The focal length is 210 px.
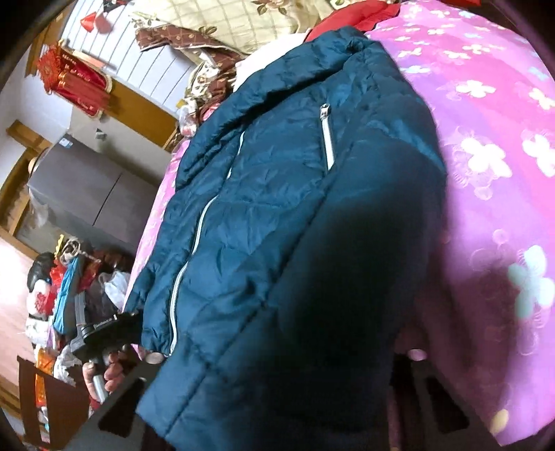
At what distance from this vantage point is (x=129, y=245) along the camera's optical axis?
4.006 feet

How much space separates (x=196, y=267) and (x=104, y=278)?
144.2cm

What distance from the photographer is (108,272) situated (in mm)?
1152

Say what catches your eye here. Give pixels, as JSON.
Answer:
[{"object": "main zipper", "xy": [195, 243]}, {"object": "grey cabinet", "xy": [86, 194]}]

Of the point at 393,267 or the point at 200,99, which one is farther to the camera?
the point at 200,99

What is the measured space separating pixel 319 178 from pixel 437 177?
0.289 feet

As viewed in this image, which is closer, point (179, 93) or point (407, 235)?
point (407, 235)

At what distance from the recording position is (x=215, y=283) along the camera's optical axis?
178 mm

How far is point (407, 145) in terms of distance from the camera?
105mm

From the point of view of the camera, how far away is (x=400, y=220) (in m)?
0.083

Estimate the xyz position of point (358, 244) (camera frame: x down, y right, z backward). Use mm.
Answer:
(-1, 30, -78)

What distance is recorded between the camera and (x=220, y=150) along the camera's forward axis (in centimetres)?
39.7

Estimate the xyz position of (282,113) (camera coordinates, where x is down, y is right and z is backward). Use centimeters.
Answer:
(-18.1, 0.5, -25.3)

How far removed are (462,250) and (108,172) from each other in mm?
1844

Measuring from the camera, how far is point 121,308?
1.066m

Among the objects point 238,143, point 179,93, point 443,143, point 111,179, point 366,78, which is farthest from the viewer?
point 111,179

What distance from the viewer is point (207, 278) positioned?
0.614ft

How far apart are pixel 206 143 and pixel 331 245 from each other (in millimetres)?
430
